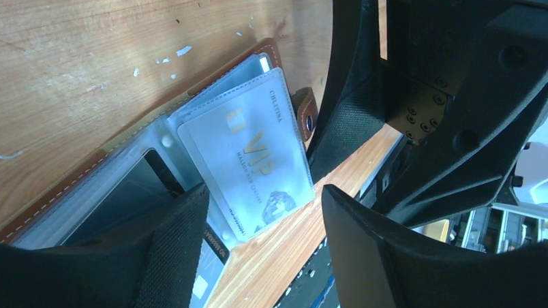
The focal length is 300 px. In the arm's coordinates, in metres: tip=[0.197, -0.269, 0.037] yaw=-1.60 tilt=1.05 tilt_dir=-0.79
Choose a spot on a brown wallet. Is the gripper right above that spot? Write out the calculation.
Brown wallet: pixel (37, 207)
Spot straight below the gripper: (245, 182)
Gap right in the image ~ -0.086 m
Gap up in the image ~ 0.005 m, after correcting for the viewing angle (in raw pixels, the point is below the landing spot)
Image right, in the arm's axes = (cos(yaw), sin(yaw)) = (cos(-1.60), sin(-1.60)) = (-0.029, -1.000)
Image up, in the arm's axes = (-sin(yaw), cos(yaw)) = (1.000, -0.029)
Move = gap right * image right + gap up * image up = -0.086 * (-0.029, -1.000) + 0.005 * (1.000, -0.029) = (0.007, 0.086) m
Goal = tip + move = (0.197, -0.269) + (0.007, 0.086) = (0.204, -0.183) m
Length of the move = sqrt(0.007**2 + 0.086**2) = 0.086 m
Lined up (within 0.02 m)? 0.086 >= 0.02, so no
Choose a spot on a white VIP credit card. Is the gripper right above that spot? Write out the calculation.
White VIP credit card: pixel (240, 137)
Spot straight below the gripper: (245, 182)
Gap right in the image ~ -0.006 m
Gap up in the image ~ 0.025 m
Image right, in the arm's axes = (cos(yaw), sin(yaw)) = (cos(-1.60), sin(-1.60)) = (-0.029, -1.000)
Image up, in the arm's axes = (-sin(yaw), cos(yaw)) = (1.000, -0.029)
Move = gap right * image right + gap up * image up = -0.006 * (-0.029, -1.000) + 0.025 * (1.000, -0.029) = (0.025, 0.005) m
Goal = tip + move = (0.197, -0.269) + (0.025, 0.005) = (0.222, -0.264) m
Length of the move = sqrt(0.025**2 + 0.005**2) = 0.025 m
Lined up (within 0.02 m)? 0.025 >= 0.02, so no
